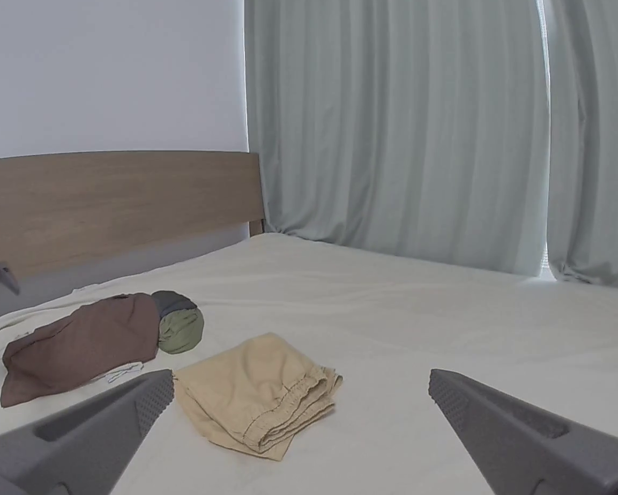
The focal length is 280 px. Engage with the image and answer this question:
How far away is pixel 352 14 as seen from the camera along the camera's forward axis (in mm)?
1046

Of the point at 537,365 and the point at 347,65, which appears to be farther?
the point at 347,65

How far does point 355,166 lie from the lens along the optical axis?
1291 mm

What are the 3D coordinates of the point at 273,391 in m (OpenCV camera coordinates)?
(-0.058, 0.238, 0.429)

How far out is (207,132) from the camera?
1.33m

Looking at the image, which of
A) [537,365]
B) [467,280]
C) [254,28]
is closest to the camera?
[537,365]

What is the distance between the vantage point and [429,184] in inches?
44.51

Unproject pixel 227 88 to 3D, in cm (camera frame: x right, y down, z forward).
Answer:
(-45.7, -89.1, 138.4)

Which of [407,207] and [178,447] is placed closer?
[178,447]

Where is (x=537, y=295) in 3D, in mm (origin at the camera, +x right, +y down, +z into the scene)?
(789, 173, 794)

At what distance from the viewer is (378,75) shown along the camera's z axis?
111.0cm

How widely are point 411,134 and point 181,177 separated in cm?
104.3

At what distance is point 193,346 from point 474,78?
1329mm

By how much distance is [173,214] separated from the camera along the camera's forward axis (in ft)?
3.80

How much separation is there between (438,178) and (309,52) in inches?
35.62

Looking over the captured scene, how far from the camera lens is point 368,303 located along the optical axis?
2.676ft

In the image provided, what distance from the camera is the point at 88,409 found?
53mm

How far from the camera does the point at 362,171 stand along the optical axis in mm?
1308

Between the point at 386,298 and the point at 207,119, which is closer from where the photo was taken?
the point at 386,298

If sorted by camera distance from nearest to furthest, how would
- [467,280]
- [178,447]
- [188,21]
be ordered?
[178,447]
[467,280]
[188,21]

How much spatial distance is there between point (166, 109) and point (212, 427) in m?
1.29

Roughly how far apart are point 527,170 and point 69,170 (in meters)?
1.71

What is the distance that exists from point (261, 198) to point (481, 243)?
118.6 cm
